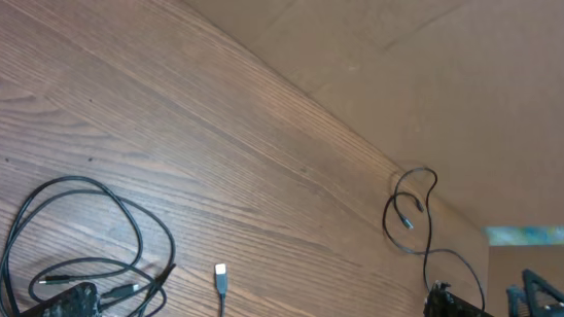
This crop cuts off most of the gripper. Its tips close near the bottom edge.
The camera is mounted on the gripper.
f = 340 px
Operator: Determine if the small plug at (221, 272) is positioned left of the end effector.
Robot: Yes.
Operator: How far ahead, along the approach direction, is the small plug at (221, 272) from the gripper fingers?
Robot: 12.3 in.
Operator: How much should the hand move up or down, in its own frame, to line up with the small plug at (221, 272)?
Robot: 10.1 in down.
